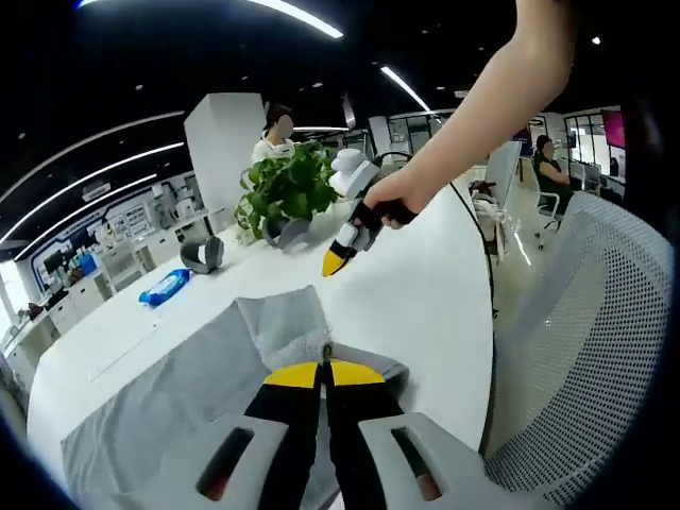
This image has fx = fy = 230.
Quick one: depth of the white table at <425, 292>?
32.8 cm

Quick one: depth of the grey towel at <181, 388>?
22.1 cm

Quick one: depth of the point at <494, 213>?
76.4 cm

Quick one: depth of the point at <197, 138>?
293.3 cm

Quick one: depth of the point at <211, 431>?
4.6 cm

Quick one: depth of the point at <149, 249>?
196.1 cm

